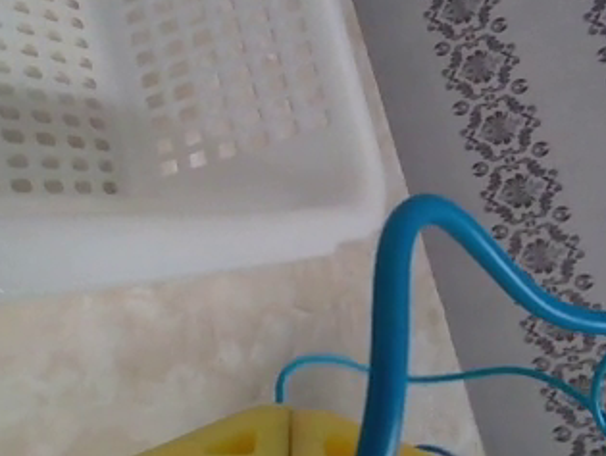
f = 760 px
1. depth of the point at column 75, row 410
28.1 centimetres
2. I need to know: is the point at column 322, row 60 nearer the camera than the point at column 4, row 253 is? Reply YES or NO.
NO
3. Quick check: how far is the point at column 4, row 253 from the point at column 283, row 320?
28.6 centimetres
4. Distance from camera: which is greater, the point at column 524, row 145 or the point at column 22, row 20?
The point at column 524, row 145
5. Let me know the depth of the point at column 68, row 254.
15.5 centimetres
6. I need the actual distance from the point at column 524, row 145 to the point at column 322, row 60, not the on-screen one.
40.4 centimetres
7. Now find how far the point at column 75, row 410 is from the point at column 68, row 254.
14.4 centimetres
